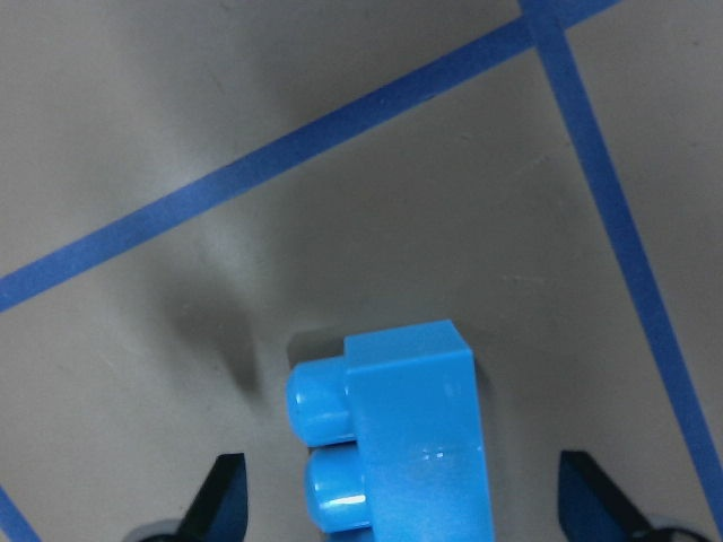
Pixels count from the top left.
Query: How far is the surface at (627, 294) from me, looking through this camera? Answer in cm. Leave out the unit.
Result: 18.3
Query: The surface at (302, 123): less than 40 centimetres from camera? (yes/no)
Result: Yes.
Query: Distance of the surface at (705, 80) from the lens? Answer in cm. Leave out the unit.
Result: 17.0
